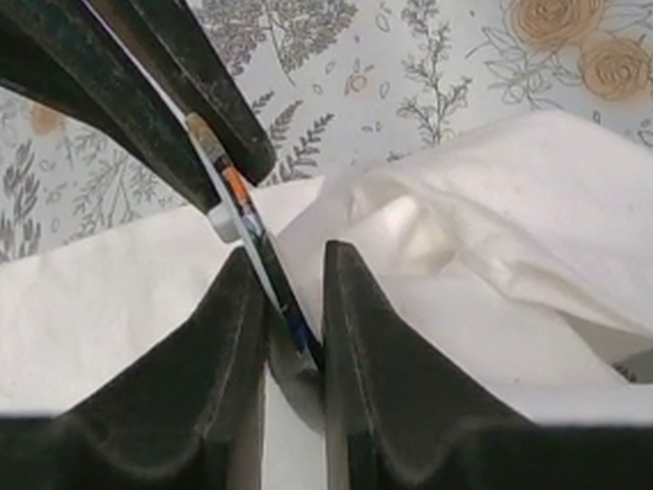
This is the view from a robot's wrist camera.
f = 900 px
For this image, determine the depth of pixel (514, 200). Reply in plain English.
Measured from the camera, pixel (514, 200) is 9.1 in away.
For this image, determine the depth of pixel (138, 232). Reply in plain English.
Measured from the camera, pixel (138, 232) is 17.3 in away.
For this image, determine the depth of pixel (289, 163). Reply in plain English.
Measured from the camera, pixel (289, 163) is 16.3 in away.
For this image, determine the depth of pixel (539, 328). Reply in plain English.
Measured from the camera, pixel (539, 328) is 8.7 in away.
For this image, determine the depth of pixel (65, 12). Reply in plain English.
Measured from the camera, pixel (65, 12) is 5.0 in away.
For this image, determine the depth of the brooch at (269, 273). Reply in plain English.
Measured from the camera, the brooch at (269, 273) is 5.0 in away.
